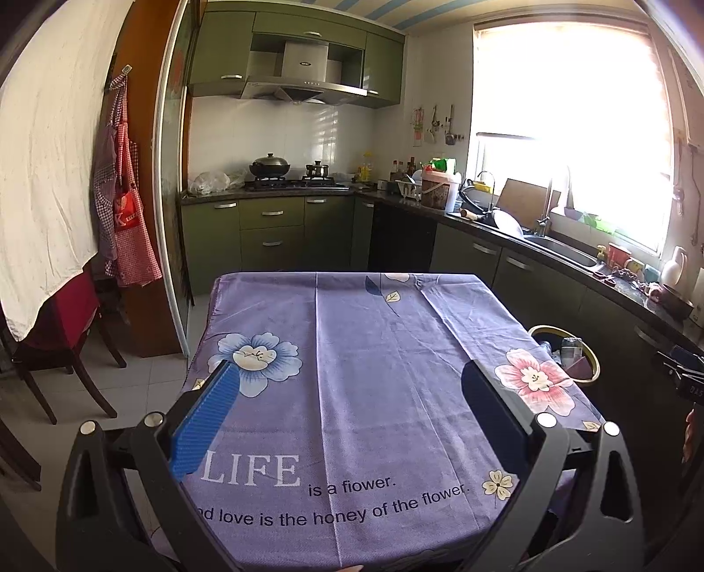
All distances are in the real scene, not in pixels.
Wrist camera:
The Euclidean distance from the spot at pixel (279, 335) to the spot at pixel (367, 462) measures 0.263 meters.
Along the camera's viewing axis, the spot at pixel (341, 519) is 0.182 meters out.
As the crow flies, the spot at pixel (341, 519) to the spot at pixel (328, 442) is 0.096 meters.
